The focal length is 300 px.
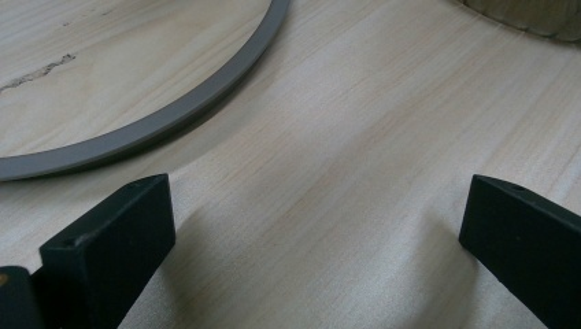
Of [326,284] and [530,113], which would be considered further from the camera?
[530,113]

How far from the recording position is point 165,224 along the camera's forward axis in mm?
79

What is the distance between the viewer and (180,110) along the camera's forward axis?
0.354 ft

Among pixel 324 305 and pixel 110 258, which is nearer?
pixel 110 258

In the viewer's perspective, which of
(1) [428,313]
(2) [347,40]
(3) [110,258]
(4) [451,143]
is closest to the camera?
(3) [110,258]

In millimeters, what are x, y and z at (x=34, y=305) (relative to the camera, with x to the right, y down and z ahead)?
(-40, 22, 46)

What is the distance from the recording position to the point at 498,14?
14.3 cm

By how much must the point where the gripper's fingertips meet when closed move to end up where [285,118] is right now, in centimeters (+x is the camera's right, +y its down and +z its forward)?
(-1.2, -2.6, 0.7)

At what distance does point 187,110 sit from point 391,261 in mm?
87

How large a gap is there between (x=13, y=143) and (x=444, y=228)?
6.41 inches

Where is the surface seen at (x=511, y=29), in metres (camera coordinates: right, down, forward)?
(0.108, -0.066, 0.144)

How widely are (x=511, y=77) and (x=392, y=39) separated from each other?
55mm

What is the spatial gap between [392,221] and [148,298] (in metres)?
0.082

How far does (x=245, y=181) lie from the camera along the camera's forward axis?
10.8cm

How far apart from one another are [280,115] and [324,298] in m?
0.069

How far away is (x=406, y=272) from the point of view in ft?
0.307

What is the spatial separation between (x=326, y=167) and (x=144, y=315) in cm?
7.5

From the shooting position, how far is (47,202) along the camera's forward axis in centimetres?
10.4

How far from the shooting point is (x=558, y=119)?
0.120 metres

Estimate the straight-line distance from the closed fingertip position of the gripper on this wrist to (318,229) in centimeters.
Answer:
2.0

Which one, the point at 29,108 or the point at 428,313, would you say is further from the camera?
the point at 29,108

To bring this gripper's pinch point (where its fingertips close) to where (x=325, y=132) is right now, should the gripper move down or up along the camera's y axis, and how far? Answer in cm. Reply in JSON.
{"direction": "up", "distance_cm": 2.0}

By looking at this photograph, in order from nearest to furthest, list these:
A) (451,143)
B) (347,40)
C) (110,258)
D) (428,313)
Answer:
(110,258) < (428,313) < (451,143) < (347,40)

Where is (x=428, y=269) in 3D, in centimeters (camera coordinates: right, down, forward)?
(4.4, 3.3, 9.4)

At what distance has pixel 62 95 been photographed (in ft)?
0.410

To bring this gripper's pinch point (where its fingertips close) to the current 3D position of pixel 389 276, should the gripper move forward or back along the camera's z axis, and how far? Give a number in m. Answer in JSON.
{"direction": "back", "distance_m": 0.020}

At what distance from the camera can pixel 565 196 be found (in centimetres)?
10.5
